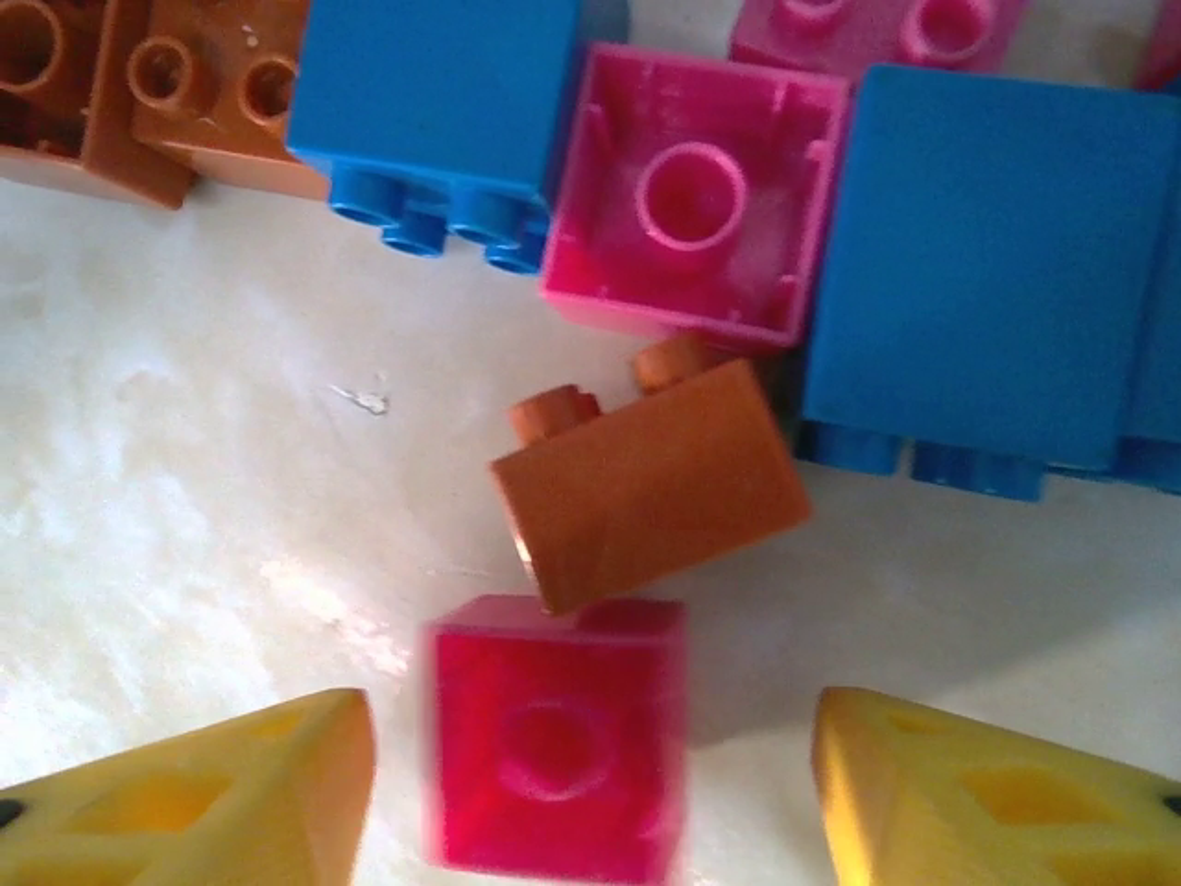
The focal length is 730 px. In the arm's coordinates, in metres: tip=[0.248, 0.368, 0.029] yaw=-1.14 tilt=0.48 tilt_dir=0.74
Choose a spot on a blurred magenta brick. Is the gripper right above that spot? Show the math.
Blurred magenta brick: pixel (554, 757)
Spot straight below the gripper: (597, 721)
Error right in the image ≈ -0.006 m
Error up in the image ≈ -0.005 m
Image right, in the arm's axes = (cos(yaw), sin(yaw)) = (cos(-1.14), sin(-1.14)) = (0.418, -0.909)
Image up, in the arm's axes = (-sin(yaw), cos(yaw)) = (0.909, 0.418)
Move = error right × image right + error up × image up = -0.006 × (0.418, -0.909) + (-0.005) × (0.909, 0.418) = (-0.007, 0.003) m
Goal = tip + move = (0.248, 0.368) + (-0.007, 0.003) = (0.241, 0.371) m
Distance to move = √((-0.007)² + 0.003²) = 0.008 m
Lined up (within 0.02 m)? 0.008 < 0.02, so yes
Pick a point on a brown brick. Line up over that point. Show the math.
Brown brick: pixel (646, 484)
Spot straight below the gripper: (597, 721)
Error right in the image ≈ 0.008 m
Error up in the image ≈ 0.032 m
Image right, in the arm's axes = (cos(yaw), sin(yaw)) = (cos(-1.14), sin(-1.14)) = (0.418, -0.909)
Image up, in the arm's axes = (-sin(yaw), cos(yaw)) = (0.909, 0.418)
Move = error right × image right + error up × image up = 0.008 × (0.418, -0.909) + 0.032 × (0.909, 0.418) = (0.032, 0.006) m
Goal = tip + move = (0.248, 0.368) + (0.032, 0.006) = (0.280, 0.374) m
Distance to move = √(0.032² + 0.006²) = 0.033 m
Lined up already (within 0.02 m)? 0.033 ≥ 0.02, so no
